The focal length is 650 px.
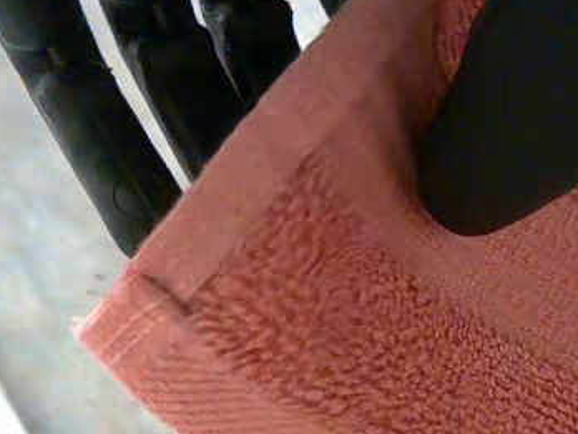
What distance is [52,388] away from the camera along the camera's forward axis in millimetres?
649

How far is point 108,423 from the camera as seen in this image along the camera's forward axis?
0.61m

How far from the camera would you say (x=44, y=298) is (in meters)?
0.70

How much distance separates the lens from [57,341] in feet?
2.20

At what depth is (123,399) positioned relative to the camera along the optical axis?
0.61 metres

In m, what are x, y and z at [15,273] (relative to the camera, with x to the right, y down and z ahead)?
(-0.300, 0.063, 0.731)

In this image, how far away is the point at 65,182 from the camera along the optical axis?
761 mm

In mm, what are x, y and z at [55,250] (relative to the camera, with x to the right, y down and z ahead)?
(-253, 37, 723)

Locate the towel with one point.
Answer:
[507, 398]

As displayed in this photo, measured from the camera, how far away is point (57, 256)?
720 mm

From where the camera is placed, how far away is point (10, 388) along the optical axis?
26.41 inches
